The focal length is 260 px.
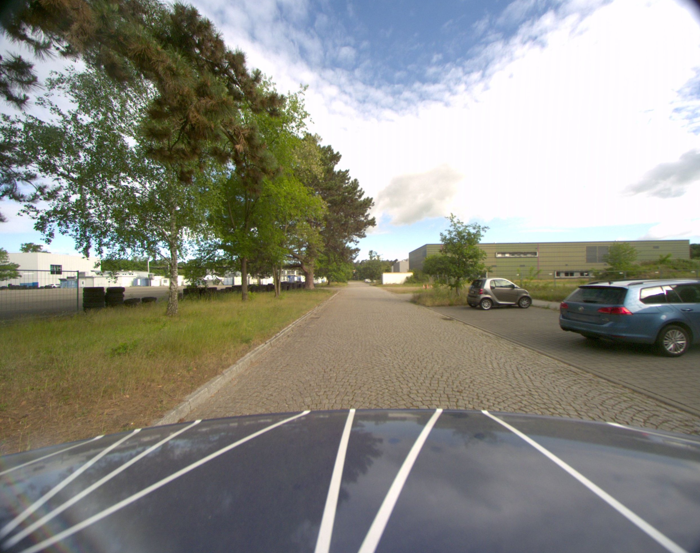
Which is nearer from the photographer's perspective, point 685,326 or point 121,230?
point 685,326

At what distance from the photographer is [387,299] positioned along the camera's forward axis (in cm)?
2040

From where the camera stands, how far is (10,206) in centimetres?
580

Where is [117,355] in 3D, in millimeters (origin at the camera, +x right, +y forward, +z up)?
(-3979, 4453, -1356)

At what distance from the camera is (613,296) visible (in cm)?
536

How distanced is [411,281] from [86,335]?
50089 millimetres

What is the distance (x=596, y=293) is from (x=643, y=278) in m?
64.4

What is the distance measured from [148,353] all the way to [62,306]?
19.4m

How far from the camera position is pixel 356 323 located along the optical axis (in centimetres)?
992

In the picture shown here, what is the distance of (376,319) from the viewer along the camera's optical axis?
10.7 meters

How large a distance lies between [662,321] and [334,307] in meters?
12.8

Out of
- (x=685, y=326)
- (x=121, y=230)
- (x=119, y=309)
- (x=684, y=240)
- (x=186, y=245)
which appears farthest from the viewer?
(x=684, y=240)

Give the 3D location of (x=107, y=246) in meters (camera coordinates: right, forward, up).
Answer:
(-7.93, 8.58, 0.99)

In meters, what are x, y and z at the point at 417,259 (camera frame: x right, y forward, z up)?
(20.89, 79.11, 5.29)

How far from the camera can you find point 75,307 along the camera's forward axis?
16.4 metres

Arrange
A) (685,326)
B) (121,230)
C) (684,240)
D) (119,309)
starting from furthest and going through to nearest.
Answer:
1. (684,240)
2. (119,309)
3. (121,230)
4. (685,326)

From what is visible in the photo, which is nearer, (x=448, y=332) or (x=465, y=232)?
(x=448, y=332)

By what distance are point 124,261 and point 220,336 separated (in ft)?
17.1

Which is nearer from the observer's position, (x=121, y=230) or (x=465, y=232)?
(x=121, y=230)

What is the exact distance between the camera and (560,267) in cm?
6609

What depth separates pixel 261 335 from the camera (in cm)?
700

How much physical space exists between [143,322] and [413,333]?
8.72 metres

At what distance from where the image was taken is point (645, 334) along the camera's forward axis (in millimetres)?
4790
